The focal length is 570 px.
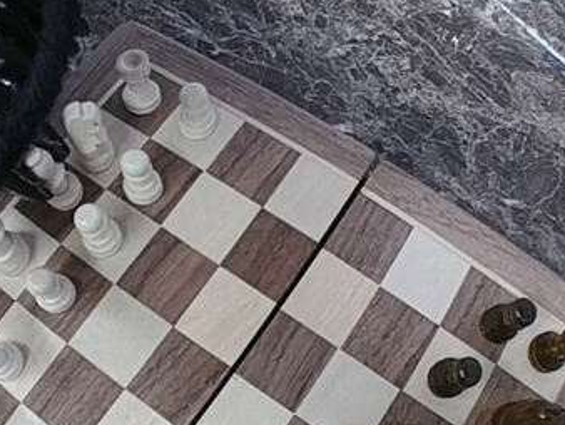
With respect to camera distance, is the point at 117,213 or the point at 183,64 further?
the point at 183,64

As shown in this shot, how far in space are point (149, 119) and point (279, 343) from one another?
0.115 m

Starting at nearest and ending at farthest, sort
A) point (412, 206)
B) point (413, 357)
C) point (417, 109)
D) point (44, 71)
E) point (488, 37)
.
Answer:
point (44, 71) → point (413, 357) → point (412, 206) → point (417, 109) → point (488, 37)

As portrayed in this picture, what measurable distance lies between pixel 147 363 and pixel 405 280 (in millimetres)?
108

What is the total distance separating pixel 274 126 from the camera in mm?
254

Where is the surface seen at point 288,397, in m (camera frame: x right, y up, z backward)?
(0.003, -0.069, -0.210)

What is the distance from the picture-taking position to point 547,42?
325 millimetres

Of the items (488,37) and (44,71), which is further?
(488,37)

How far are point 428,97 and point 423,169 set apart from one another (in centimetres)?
4.4

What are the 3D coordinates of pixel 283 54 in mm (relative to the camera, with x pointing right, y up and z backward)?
(2, 85, -303)

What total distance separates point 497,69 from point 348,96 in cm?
9.5

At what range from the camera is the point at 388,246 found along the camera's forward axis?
236mm

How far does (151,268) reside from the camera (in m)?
0.225

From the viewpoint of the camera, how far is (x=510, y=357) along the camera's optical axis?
22.3cm

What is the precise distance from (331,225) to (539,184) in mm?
126

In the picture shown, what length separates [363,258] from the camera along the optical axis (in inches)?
9.19

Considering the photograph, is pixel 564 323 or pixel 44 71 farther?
pixel 564 323

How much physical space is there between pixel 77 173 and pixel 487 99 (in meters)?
0.218

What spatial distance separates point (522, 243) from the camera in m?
0.271

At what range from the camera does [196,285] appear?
0.734 ft

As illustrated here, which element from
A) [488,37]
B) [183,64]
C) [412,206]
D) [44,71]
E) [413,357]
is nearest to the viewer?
[44,71]

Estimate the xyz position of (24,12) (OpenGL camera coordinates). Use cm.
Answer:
(-4.7, 3.8, -9.5)

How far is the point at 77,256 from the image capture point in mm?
224
